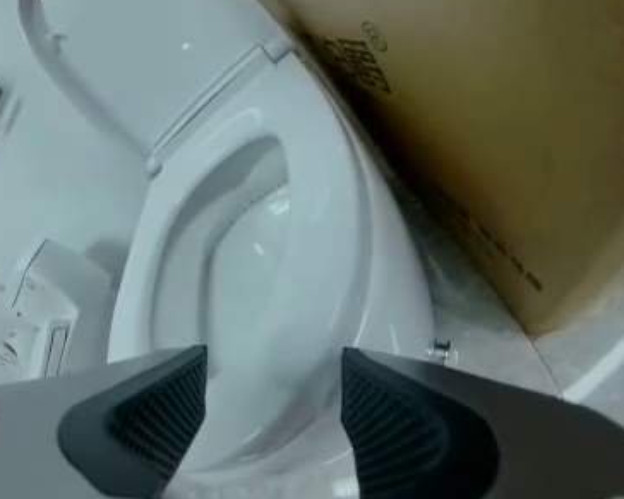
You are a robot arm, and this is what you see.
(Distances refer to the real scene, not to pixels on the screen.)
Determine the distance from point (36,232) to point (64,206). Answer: 9.2 inches
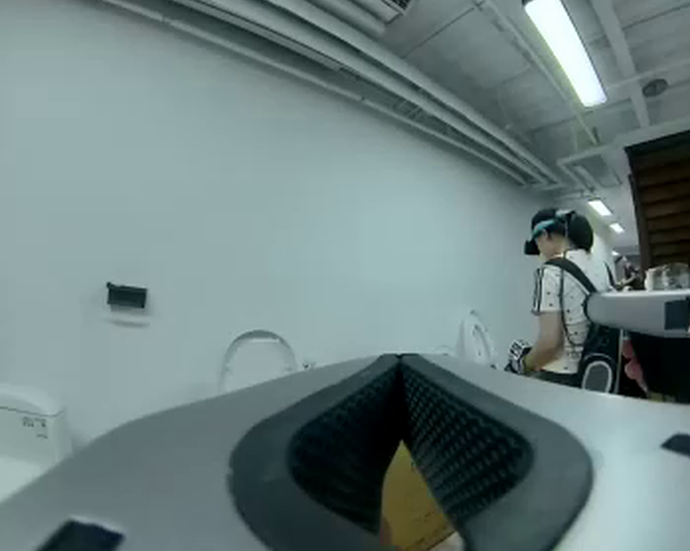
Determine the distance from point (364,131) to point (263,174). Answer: 31.8 inches
